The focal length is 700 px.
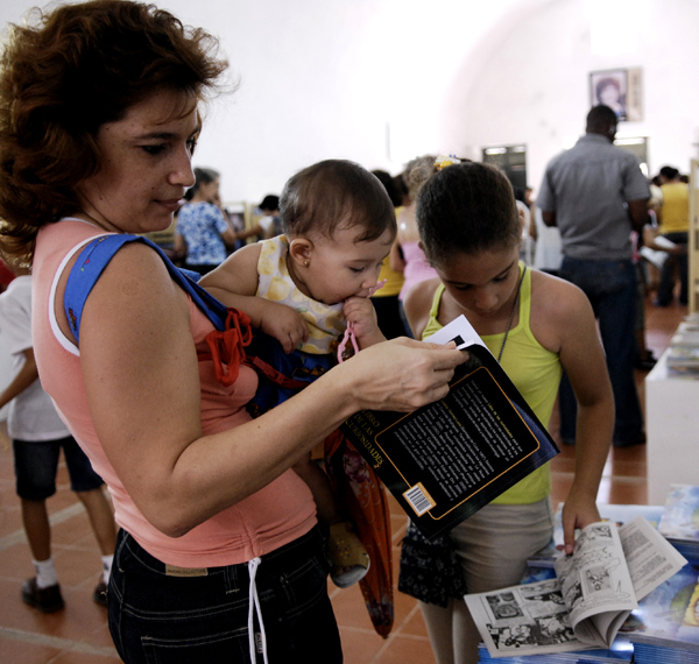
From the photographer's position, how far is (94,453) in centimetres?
98

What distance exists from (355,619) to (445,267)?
1787 millimetres

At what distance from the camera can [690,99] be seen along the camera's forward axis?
14.3 m

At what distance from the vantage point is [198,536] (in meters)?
1.02

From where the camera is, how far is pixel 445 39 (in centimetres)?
1289

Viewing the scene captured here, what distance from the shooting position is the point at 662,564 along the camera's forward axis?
1262 mm

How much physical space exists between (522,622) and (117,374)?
912mm

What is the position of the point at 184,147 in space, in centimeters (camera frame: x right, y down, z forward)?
(-23, -26, 98)

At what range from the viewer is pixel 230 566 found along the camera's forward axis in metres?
1.03

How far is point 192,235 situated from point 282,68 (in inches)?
174

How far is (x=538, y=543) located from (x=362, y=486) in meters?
0.47

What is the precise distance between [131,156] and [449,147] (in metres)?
14.8

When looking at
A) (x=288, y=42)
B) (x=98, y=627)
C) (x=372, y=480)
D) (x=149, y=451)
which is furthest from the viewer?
(x=288, y=42)

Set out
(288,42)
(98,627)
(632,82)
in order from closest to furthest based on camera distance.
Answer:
(98,627)
(288,42)
(632,82)

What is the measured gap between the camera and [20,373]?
108 inches

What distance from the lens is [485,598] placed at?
1363 millimetres

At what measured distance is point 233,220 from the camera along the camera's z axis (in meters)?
8.16

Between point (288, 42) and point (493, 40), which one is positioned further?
point (493, 40)

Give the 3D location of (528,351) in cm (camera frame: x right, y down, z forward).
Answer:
(39, 4, 151)

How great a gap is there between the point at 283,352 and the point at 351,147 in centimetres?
989

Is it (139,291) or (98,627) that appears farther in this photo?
(98,627)

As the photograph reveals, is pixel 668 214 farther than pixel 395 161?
No

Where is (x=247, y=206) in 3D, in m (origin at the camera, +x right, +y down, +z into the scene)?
(-1.21, -1.49, 8.32)
